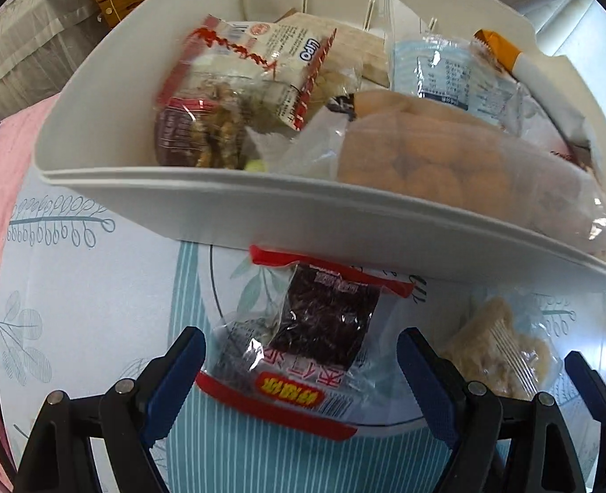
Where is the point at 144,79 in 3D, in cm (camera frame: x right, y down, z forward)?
(-8.3, -9.0, 10.7)

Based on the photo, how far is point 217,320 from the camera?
0.414ft

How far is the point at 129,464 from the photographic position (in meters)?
0.035

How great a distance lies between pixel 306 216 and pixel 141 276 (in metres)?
0.114

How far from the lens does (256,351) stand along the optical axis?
11.3 cm

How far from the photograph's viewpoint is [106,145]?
3.63 inches

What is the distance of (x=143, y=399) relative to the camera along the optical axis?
2.32 inches

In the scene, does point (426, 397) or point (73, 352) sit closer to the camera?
point (426, 397)

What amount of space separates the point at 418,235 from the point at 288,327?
2.63 inches

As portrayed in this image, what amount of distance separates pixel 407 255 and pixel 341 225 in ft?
0.117

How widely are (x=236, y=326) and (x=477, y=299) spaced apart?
0.134 metres

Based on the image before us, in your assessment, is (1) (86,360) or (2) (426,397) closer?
(2) (426,397)

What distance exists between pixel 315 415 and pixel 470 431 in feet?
0.270

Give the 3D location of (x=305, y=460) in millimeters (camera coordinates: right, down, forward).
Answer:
(2, 109, 109)

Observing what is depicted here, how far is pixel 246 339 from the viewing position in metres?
0.118

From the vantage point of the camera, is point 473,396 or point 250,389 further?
point 250,389

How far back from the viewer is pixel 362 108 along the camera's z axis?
0.212 feet

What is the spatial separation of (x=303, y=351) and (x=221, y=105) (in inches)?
4.45

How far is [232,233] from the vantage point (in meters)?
0.095

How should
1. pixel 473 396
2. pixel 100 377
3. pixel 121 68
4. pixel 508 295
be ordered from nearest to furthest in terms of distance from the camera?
1. pixel 473 396
2. pixel 121 68
3. pixel 100 377
4. pixel 508 295

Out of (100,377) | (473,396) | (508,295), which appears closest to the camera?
(473,396)

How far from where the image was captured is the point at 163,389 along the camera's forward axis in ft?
0.218

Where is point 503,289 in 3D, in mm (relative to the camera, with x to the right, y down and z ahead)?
(125, 25, 135)
